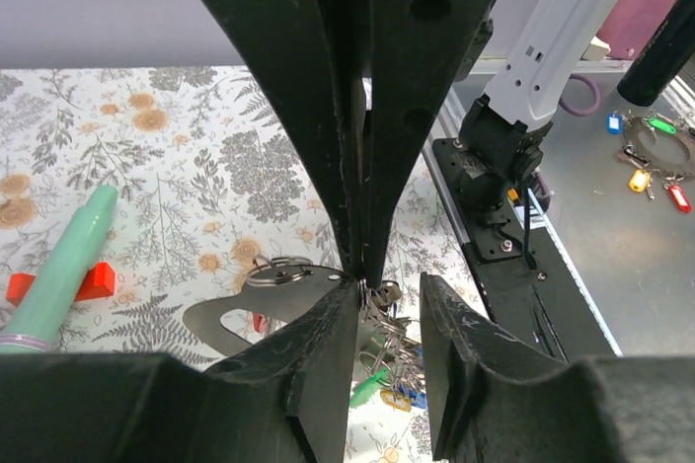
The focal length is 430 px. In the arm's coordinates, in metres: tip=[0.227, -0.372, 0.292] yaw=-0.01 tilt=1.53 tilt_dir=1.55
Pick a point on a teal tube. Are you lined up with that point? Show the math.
Teal tube: at (30, 334)
Going straight down, the gripper lands at: (387, 283)
Error right in the image ≈ -0.264 m
Error up in the image ≈ 0.064 m (measured in the arm's xy plane; from this camera angle, the point appears below the landing spot)
Image right, in the arm's axes = (cos(yaw), sin(yaw)) = (cos(-0.01), sin(-0.01)) = (1.000, -0.010)
Image up, in the arm's axes = (-sin(yaw), cos(yaw)) = (0.010, 1.000)
Move = error right × image right + error up × image up = -0.264 × (1.000, -0.010) + 0.064 × (0.010, 1.000) = (-0.263, 0.067) m
Target = tip + move = (0.227, -0.372) + (-0.263, 0.067) = (-0.036, -0.305) m
Distance to move = √((-0.263)² + 0.067²) = 0.271 m
Lined up (within 0.02 m)? 0.271 ≥ 0.02, so no
